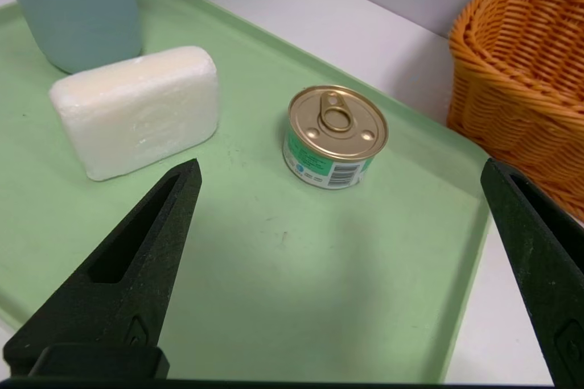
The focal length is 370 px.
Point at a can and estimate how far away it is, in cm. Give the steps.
Location: (336, 135)
Edges: (287, 130), (384, 145)
Size in the image = √((384 − 287)² + (145 − 130)²) = 98 px
True size ≈ 6.2 cm
Distance = focal length × true size / size in the image = 370 × 6.2 / 98 = 23.4 cm
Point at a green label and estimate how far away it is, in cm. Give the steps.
Location: (313, 162)
Edges: (288, 140), (329, 173)
Size in the image = √((329 − 288)² + (173 − 140)²) = 53 px
True size ≈ 3.4 cm
Distance = focal length × true size / size in the image = 370 × 3.4 / 53 = 23.7 cm
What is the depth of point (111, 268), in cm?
7.9
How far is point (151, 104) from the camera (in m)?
0.195
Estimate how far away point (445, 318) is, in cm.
20.8
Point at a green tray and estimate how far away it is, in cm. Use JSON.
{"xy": [324, 280], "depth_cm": 20.8}
